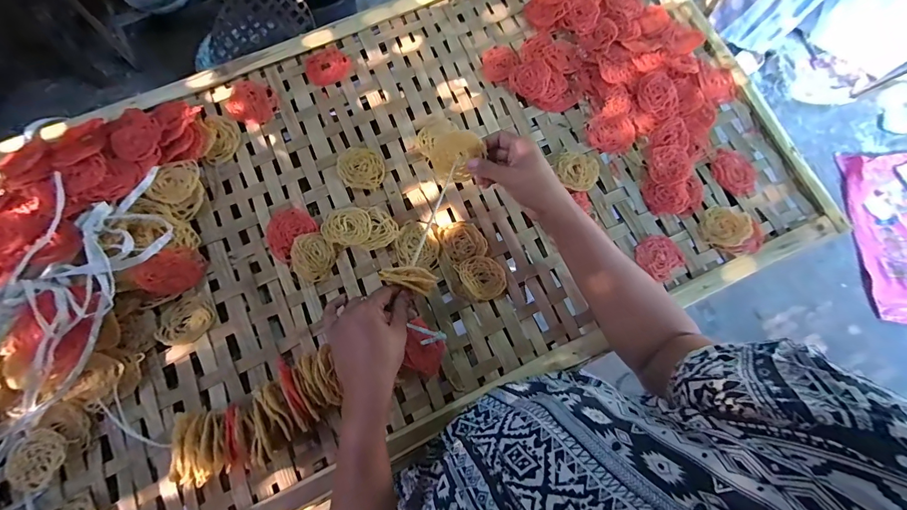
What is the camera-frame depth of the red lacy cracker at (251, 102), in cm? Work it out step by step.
Edges: (225, 102), (278, 102)
True span across the view ≈ 7.7 cm
Apparent span = 278 − 225 = 53 px
Focal length ≈ 390 px
Distance from the camera = focal length × true span / apparent span = 390 × 7.7 / 53 = 56.7 cm
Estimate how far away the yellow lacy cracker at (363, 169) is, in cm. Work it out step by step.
Edges: (336, 169), (385, 169)
True span across the view ≈ 6.9 cm
Apparent span = 385 − 336 = 49 px
Distance from the camera = focal length × true span / apparent span = 390 × 6.9 / 49 = 54.9 cm
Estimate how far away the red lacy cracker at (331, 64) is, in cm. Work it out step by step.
Edges: (306, 76), (349, 58)
True span across the view ≈ 7.0 cm
Apparent span = √((349 − 306)² + (76 − 58)²) = 47 px
Distance from the camera = focal length × true span / apparent span = 390 × 7.0 / 47 = 58.1 cm
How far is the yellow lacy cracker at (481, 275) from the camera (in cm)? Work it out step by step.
Edges: (472, 256), (494, 298)
True span across the view ≈ 6.3 cm
Apparent span = √((494 − 472)² + (298 − 256)²) = 47 px
Distance from the camera = focal length × true span / apparent span = 390 × 6.3 / 47 = 52.3 cm
